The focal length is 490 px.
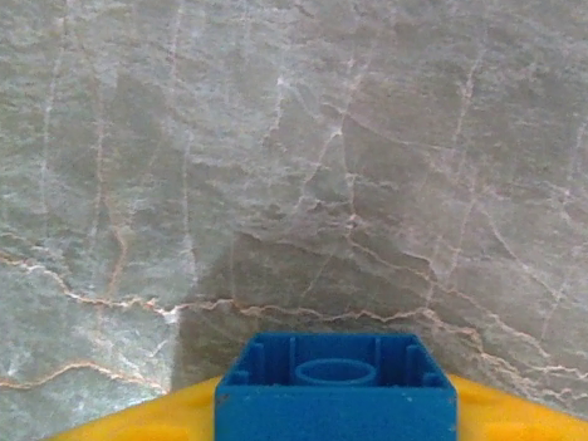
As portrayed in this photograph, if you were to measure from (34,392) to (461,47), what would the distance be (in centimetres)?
10.7

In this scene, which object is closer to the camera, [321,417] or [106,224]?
[321,417]

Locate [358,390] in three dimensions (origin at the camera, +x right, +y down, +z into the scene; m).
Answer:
(0.009, 0.023, 0.065)

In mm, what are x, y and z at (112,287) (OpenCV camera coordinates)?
(-35, 13, 99)

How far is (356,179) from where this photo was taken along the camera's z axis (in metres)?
0.10

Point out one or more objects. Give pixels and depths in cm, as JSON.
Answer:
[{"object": "blue lego", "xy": [333, 431], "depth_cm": 6.5}]

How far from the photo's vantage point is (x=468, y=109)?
0.09m

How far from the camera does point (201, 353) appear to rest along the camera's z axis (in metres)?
0.10

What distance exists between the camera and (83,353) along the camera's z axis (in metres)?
0.10

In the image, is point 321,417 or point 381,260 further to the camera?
point 381,260

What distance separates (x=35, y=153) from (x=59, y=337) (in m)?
0.04

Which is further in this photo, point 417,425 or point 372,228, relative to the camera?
point 372,228

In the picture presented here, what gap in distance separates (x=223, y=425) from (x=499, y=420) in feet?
0.13

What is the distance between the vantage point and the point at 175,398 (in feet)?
0.27

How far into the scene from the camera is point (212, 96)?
97 mm

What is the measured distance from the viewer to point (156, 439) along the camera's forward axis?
0.241 feet

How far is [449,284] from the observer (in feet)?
0.31

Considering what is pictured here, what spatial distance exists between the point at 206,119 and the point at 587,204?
76 millimetres
